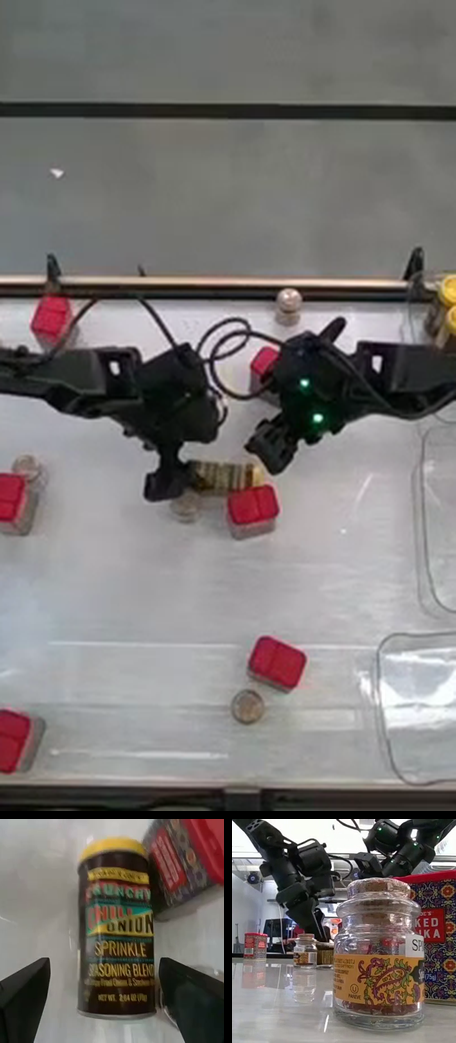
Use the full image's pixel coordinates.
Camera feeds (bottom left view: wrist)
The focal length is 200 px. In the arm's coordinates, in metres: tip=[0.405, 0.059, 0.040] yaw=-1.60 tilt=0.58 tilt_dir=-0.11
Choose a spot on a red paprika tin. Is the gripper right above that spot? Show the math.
Red paprika tin: pixel (202, 862)
Going straight down, the gripper lands at: (107, 967)
Error right in the picture ≈ 0.044 m
Error up in the picture ≈ 0.049 m
Picture right, in the arm's axes = (cos(yaw), sin(yaw)) = (cos(-1.60), sin(-1.60)) = (-0.029, -1.000)
Picture up, in the arm's axes = (-sin(yaw), cos(yaw)) = (1.000, -0.029)
Move = error right × picture right + error up × picture up = 0.044 × (-0.029, -1.000) + 0.049 × (1.000, -0.029) = (0.048, -0.045) m
Goal = tip + move = (0.405, 0.059) + (0.048, -0.045) = (0.453, 0.014) m
Length of the move = √(0.048² + (-0.045)²) = 0.066 m
Lined up (within 0.02 m)? 0.066 ≥ 0.02, so no
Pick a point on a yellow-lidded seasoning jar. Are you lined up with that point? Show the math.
Yellow-lidded seasoning jar: pixel (117, 928)
Going straight down, the gripper lands at: (107, 967)
Error right in the picture ≈ 0.005 m
Error up in the picture ≈ 0.021 m
Picture right, in the arm's axes = (cos(yaw), sin(yaw)) = (cos(-1.60), sin(-1.60)) = (-0.029, -1.000)
Picture up, in the arm's axes = (-sin(yaw), cos(yaw)) = (1.000, -0.029)
Move = error right × picture right + error up × picture up = 0.005 × (-0.029, -1.000) + 0.021 × (1.000, -0.029) = (0.021, -0.006) m
Goal = tip + move = (0.405, 0.059) + (0.021, -0.006) = (0.426, 0.053) m
Length of the move = √(0.021² + (-0.006)²) = 0.022 m
Lined up (within 0.02 m)? 0.022 ≥ 0.02, so no
